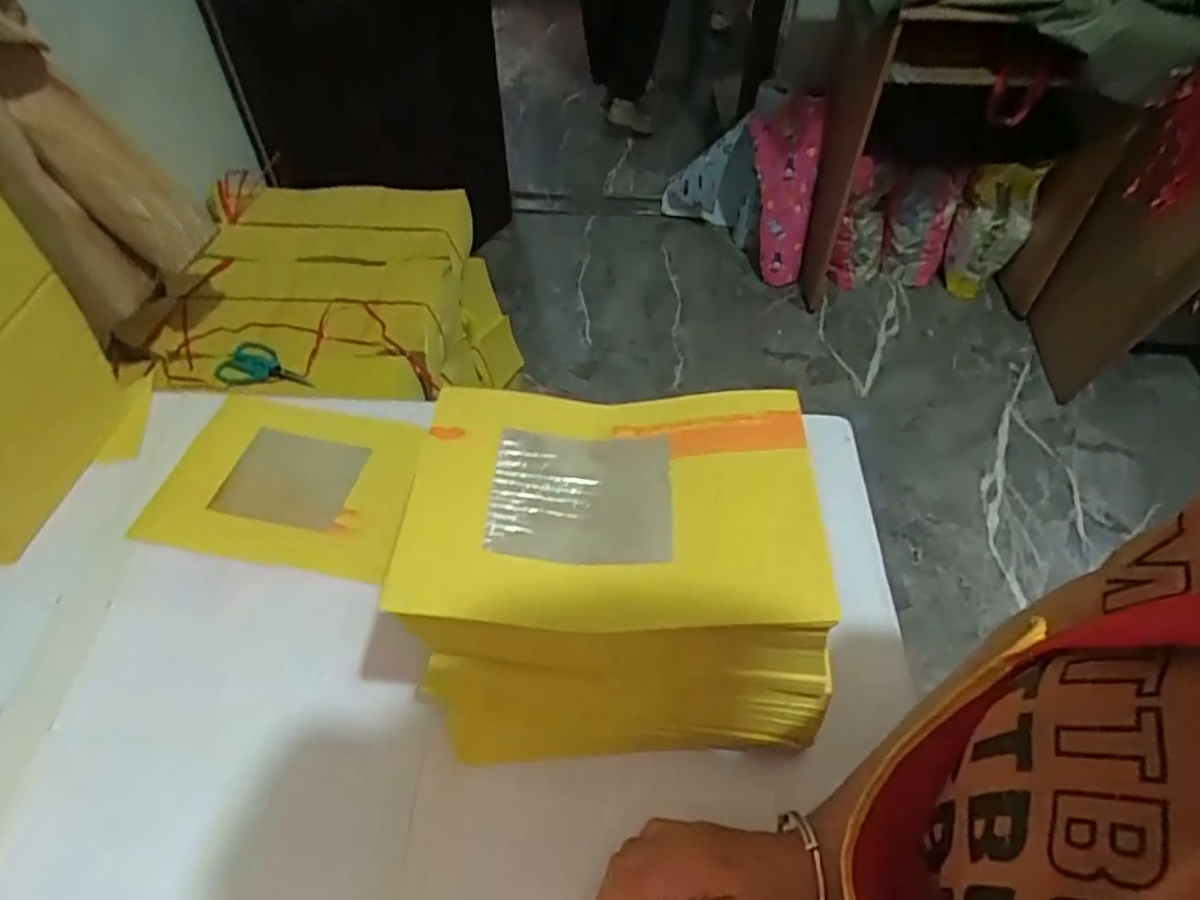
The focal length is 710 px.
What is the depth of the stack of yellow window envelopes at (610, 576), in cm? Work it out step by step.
Edges: (379, 596), (838, 596)
True size ≈ 28.5 cm
Apparent size = 838 − 379 = 459 px
Distance = focal length × true size ÷ apparent size = 710 × 28.5 ÷ 459 = 44.1 cm
